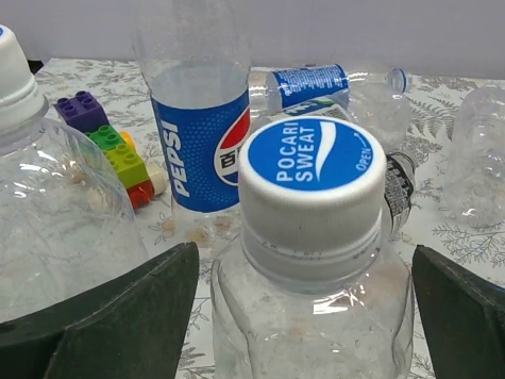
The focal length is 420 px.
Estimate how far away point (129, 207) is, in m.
0.167
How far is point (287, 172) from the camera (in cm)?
9.5
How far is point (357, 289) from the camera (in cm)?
11.1
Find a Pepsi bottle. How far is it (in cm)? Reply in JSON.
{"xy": [191, 51], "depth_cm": 20.7}
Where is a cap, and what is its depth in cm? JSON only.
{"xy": [10, 97], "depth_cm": 11.5}
